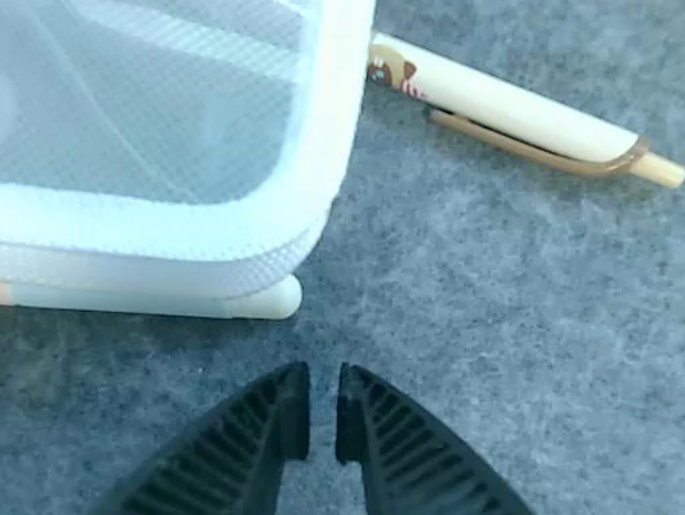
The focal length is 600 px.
Estimate depth: pixel (481, 151). Measure in mm. 145 millimeters
Say the depth of pixel (621, 444). Measure in mm. 132 millimeters
Where along the depth axis is pixel (310, 218), counting from the camera, in mm? 99 millimeters
Pixel (485, 116) — depth, in mm? 139 millimeters
